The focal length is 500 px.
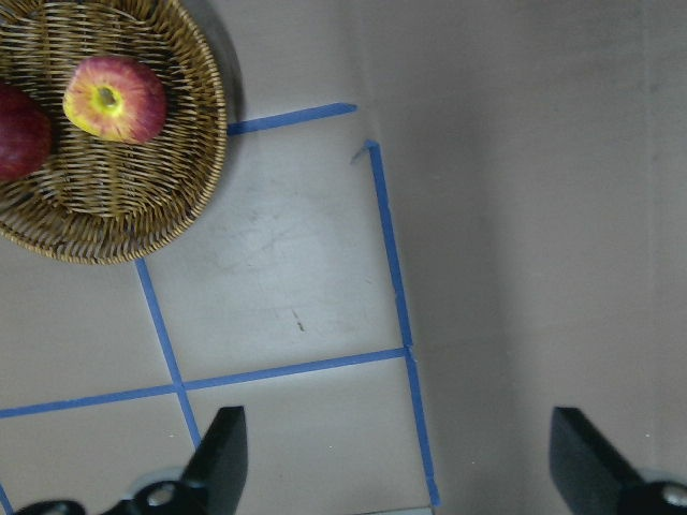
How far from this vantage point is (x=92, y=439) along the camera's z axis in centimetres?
50.6

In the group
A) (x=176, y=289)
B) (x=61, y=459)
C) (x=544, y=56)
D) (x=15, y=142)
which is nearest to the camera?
(x=15, y=142)

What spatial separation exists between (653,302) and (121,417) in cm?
52.8

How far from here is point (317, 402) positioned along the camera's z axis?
49.4cm

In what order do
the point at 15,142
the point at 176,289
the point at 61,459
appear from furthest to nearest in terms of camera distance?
the point at 61,459, the point at 176,289, the point at 15,142

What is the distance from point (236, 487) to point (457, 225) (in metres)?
0.347

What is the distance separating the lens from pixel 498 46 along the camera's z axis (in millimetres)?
406

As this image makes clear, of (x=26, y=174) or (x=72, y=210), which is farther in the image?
(x=72, y=210)

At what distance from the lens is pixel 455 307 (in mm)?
467

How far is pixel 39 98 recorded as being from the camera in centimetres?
39.7

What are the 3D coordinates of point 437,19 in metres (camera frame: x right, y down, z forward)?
(0.072, -0.191, 0.400)

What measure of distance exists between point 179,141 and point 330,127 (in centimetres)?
12.4

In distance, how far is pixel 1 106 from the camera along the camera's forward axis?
0.358 metres

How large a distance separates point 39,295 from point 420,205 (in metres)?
0.361

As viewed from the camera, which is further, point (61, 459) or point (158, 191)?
point (61, 459)

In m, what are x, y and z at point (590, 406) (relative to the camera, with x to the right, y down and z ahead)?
(0.242, 0.150, 0.495)

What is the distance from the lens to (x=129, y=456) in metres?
0.511

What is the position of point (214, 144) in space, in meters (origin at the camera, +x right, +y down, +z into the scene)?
(-0.107, -0.090, 0.398)

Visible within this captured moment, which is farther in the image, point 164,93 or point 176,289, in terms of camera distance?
point 176,289

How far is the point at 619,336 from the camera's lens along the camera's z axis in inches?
18.67

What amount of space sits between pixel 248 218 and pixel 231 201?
2.1 centimetres

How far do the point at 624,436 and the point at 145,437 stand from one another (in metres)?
0.489

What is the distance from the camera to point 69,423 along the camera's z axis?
0.500 metres
